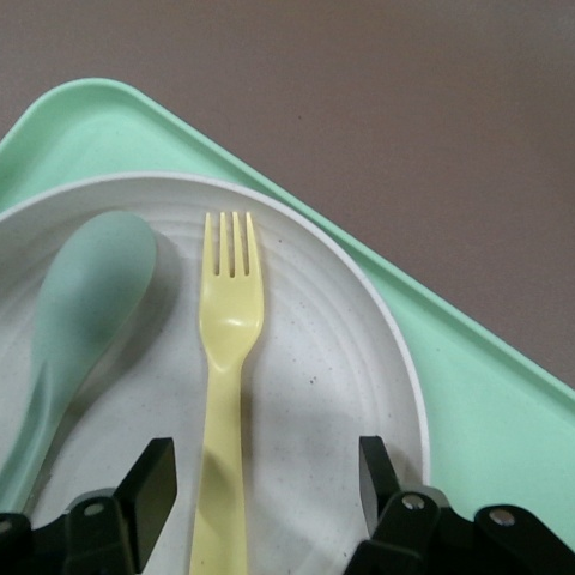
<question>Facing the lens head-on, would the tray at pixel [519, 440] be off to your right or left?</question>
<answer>left</answer>
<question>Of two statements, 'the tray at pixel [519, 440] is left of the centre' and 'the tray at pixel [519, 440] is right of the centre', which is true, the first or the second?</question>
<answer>the second</answer>
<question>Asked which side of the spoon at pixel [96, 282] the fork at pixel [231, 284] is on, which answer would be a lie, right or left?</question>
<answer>left</answer>
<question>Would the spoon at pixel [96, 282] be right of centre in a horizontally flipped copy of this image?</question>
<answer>yes</answer>
